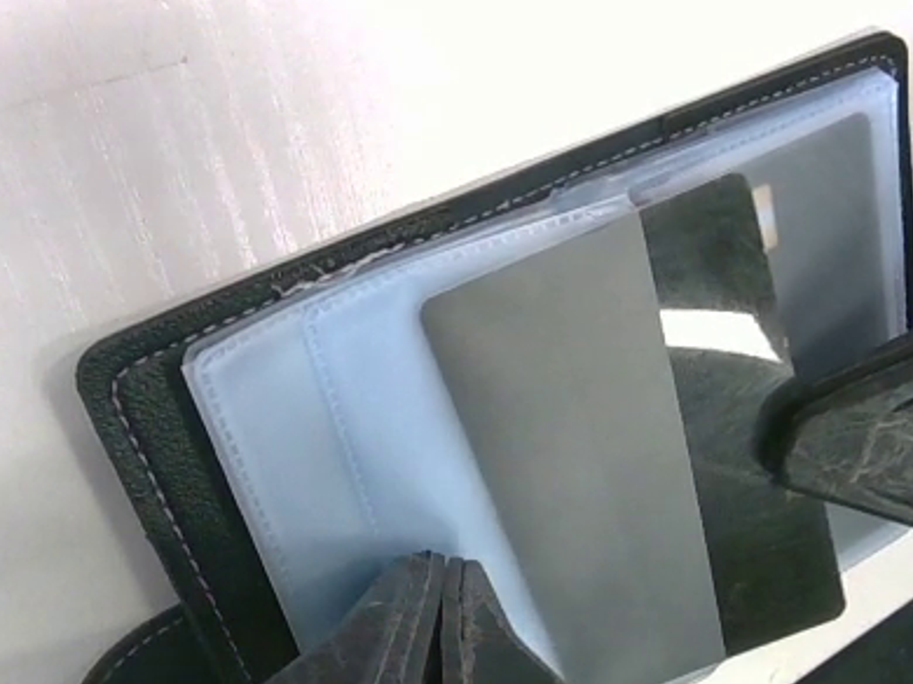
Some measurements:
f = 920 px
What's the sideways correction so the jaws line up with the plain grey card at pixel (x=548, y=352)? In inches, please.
0.7in to the right, more or less.
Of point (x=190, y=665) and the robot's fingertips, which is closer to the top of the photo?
The robot's fingertips are nearer the top of the photo than point (x=190, y=665).
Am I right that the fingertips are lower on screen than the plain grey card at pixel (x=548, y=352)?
Yes.
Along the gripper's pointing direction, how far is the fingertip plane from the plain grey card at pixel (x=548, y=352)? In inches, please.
That'd be 0.9in.
